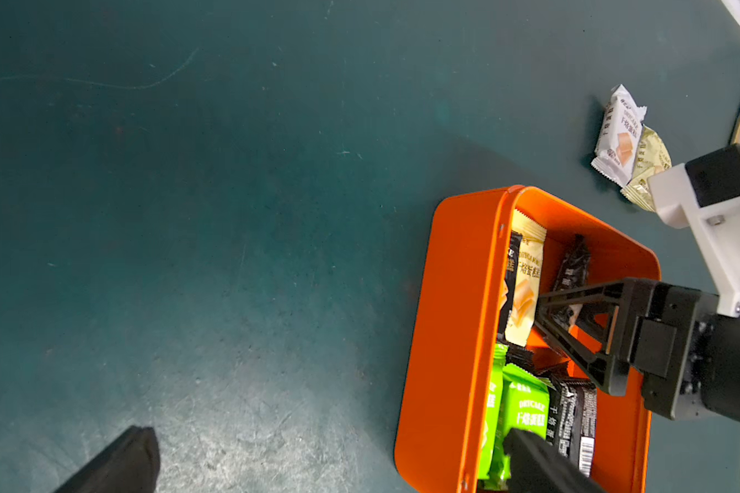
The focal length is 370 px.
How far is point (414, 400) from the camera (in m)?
0.226
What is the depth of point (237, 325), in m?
0.187
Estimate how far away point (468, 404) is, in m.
0.192
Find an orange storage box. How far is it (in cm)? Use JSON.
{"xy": [441, 415], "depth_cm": 20.5}
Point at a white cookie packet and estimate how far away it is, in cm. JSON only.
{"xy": [621, 125], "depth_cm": 34.2}
